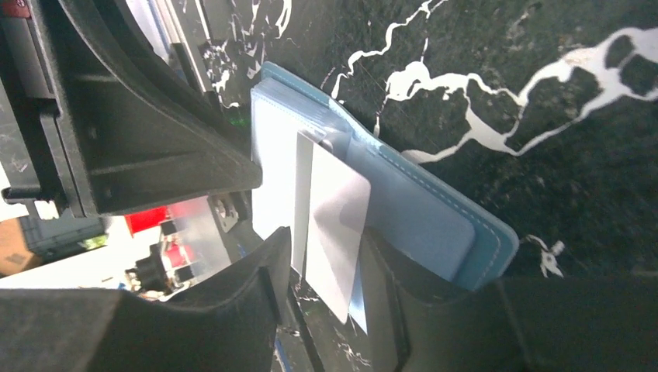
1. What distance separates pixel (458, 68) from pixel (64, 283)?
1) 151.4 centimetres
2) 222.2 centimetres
2
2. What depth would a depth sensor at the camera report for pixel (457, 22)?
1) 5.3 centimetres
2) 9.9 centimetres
2
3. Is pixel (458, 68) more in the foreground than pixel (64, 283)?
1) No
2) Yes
2
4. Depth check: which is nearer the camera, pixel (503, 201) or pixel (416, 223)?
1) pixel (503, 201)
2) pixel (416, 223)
1
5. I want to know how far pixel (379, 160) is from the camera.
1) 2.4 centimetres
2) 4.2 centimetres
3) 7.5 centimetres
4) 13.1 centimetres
4
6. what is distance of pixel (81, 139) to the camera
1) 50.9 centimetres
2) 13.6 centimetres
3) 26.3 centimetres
2
